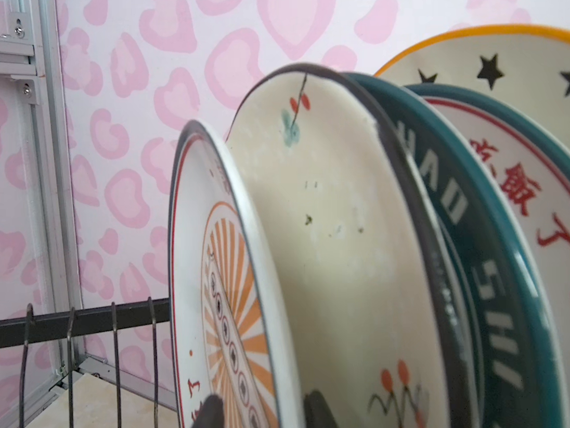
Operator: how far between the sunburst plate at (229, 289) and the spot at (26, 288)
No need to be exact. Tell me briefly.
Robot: Somewhere around 450 millimeters.
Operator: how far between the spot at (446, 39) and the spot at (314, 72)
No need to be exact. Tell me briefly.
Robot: Somewhere around 81 millimeters.
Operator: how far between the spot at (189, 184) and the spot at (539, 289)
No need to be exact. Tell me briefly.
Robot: Somewhere around 135 millimeters.
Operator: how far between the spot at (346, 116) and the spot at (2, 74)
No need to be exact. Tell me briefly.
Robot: Somewhere around 433 millimeters.
